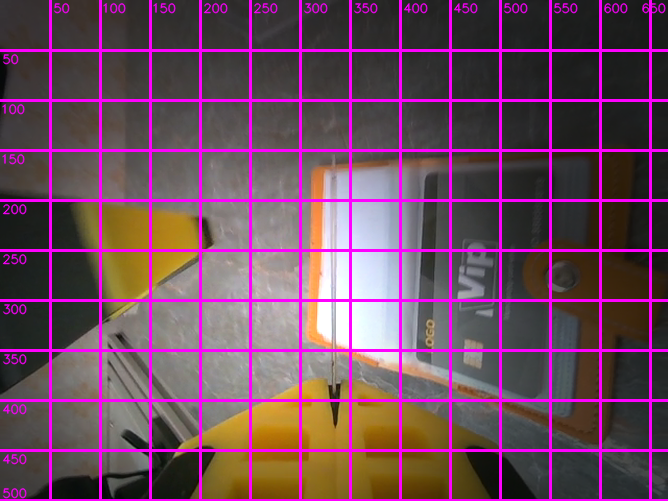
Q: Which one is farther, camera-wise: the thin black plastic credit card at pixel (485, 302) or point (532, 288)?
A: thin black plastic credit card at pixel (485, 302)
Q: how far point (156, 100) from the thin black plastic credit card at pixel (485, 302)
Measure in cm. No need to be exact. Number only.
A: 42
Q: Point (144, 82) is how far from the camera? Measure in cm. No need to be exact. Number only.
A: 46
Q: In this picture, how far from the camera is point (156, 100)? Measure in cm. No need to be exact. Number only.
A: 44
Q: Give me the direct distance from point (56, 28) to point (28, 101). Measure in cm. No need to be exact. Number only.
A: 10
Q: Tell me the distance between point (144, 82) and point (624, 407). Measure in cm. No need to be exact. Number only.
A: 51
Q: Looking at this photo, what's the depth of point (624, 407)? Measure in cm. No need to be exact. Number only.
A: 14
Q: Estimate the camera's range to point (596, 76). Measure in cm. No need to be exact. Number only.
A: 14
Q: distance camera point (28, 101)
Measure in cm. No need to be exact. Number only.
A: 49
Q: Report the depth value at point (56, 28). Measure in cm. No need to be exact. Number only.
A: 49
